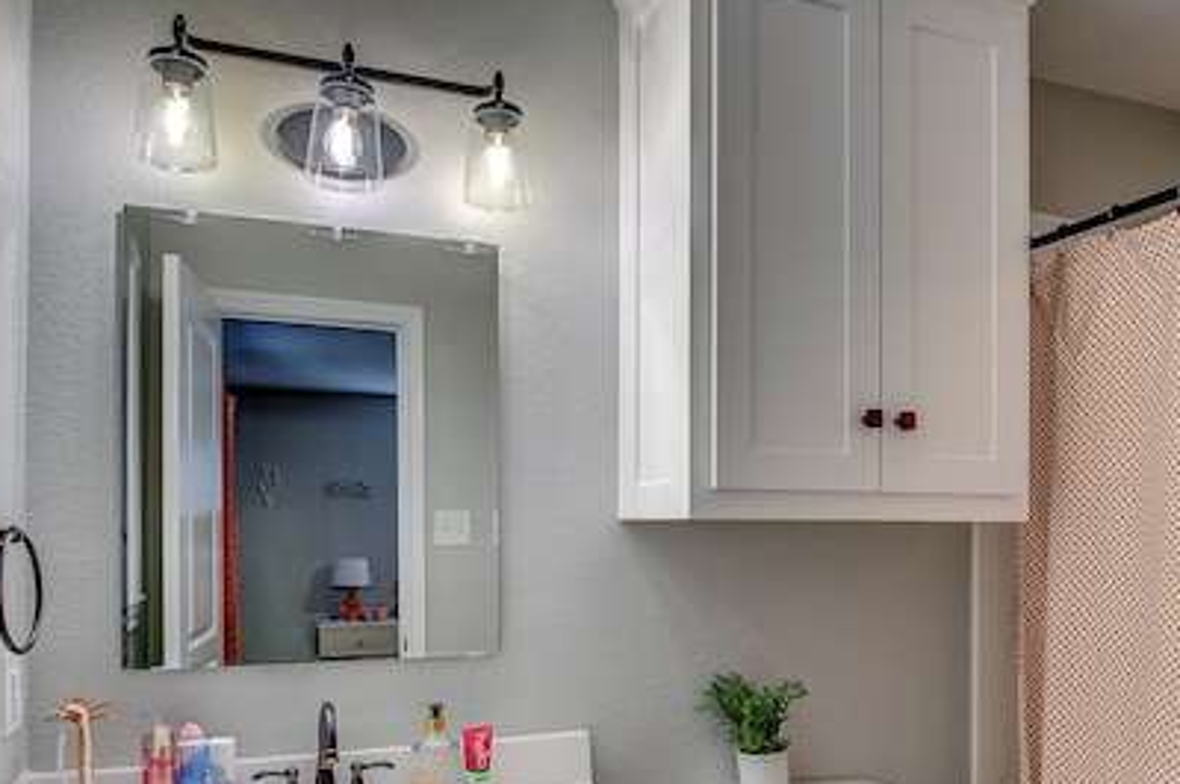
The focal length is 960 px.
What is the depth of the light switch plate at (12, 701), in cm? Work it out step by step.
Endpoints: (10, 654), (10, 738)
Real size ~ 12.2 cm
Apparent size = 738 - 654 = 84 px
Distance = focal length * real size / apparent size = 960 * 12.2 / 84 = 139.4 cm
